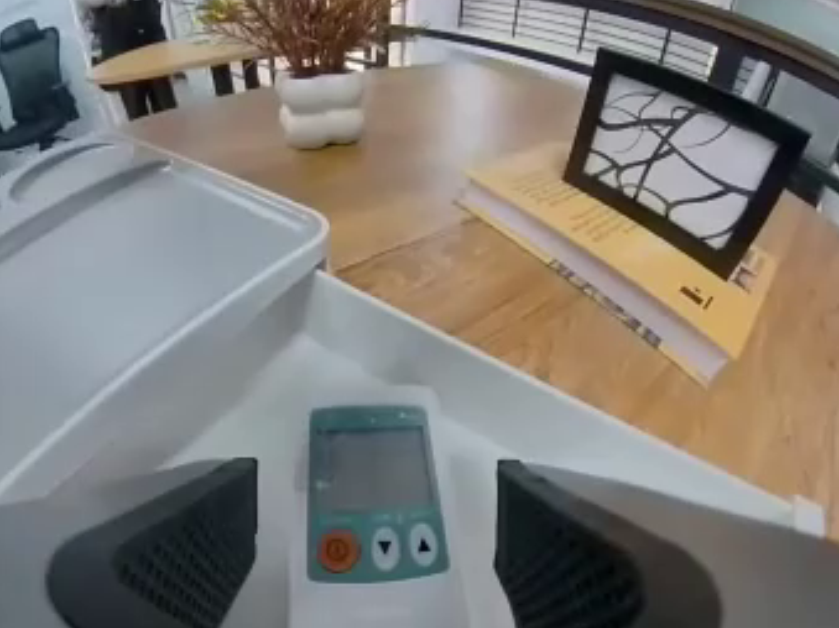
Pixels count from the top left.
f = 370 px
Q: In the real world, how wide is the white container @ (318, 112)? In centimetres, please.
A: 8.8
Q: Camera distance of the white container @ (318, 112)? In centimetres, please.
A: 37.4
